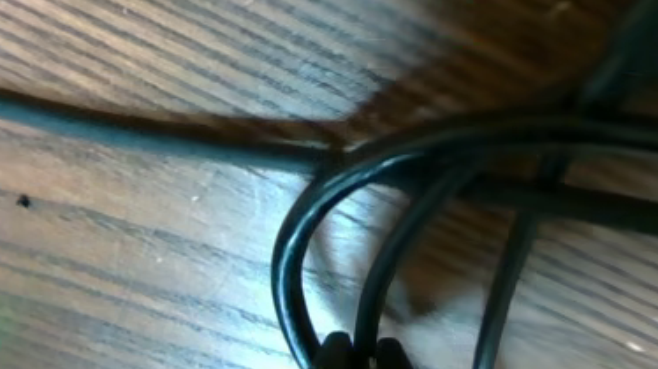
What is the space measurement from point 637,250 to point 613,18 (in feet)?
0.12

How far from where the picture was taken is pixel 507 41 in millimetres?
68

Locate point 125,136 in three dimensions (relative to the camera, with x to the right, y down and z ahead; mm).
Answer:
(-33, -8, 95)

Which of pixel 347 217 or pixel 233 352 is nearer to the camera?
pixel 347 217

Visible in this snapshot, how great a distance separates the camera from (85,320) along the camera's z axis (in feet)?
0.43

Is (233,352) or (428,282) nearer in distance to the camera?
(428,282)

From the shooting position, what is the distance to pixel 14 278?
0.13 m

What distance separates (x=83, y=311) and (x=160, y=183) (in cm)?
4.8

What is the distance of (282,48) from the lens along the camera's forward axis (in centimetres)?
7.7

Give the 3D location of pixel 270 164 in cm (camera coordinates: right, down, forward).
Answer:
(-0.9, -0.3, 8.9)

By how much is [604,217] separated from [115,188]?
80 millimetres

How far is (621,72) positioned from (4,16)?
0.09m

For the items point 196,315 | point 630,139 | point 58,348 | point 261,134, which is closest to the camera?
point 630,139

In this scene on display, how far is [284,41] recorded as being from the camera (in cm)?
7.7

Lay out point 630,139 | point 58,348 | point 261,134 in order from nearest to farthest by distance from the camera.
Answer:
point 630,139, point 261,134, point 58,348

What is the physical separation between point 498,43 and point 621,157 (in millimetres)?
22

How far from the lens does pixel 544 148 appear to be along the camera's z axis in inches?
2.79

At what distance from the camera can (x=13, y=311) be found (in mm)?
138

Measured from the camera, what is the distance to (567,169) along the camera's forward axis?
2.93 inches

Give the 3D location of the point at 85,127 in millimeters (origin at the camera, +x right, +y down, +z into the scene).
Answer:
(-40, -9, 96)

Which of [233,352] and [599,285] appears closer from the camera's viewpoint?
[599,285]

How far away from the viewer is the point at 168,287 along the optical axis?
11.6 centimetres

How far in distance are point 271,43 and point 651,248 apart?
0.199 ft
